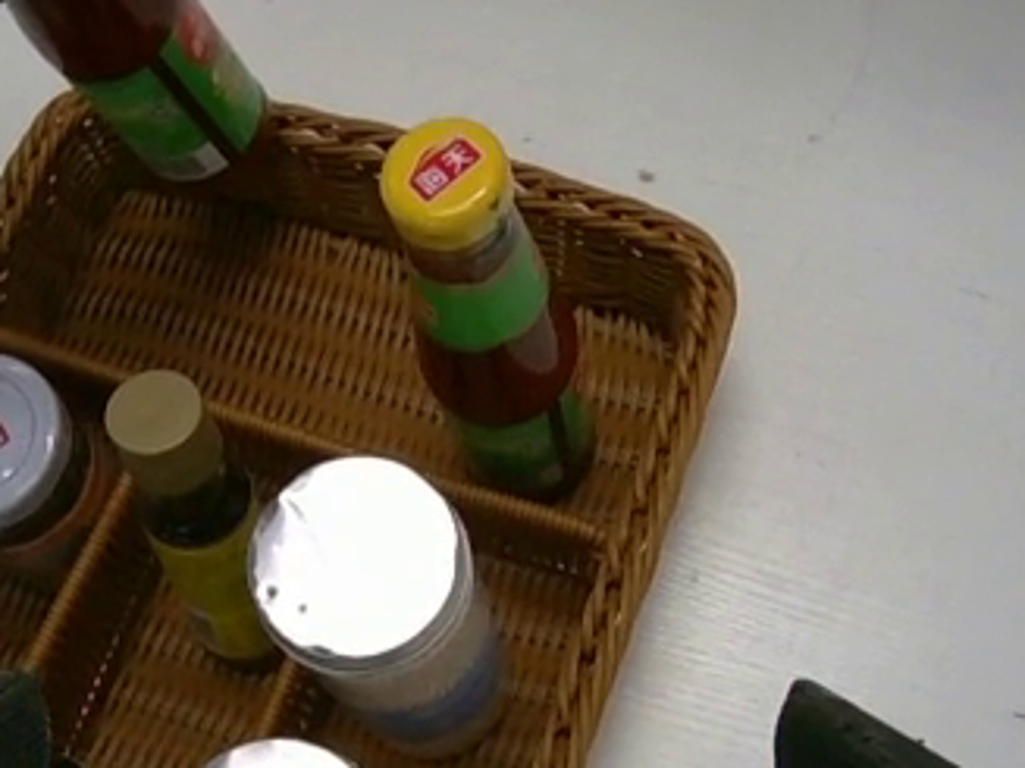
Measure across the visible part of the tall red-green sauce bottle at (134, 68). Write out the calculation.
True size ~ 5.1 cm
Endpoints: (90, 109), (202, 7)
Apparent size = sqrt((202 - 90)**2 + (109 - 7)**2) = 151 px
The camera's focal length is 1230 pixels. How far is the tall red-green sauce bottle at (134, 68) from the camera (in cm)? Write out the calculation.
Depth = focal length * true size / apparent size = 1230 * 5.1 / 151 = 41.5 cm
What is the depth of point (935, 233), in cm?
50.6
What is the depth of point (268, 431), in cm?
44.5
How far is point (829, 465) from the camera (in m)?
0.482
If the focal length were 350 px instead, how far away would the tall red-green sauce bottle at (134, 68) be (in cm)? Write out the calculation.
Depth = focal length * true size / apparent size = 350 * 5.1 / 151 = 11.8 cm
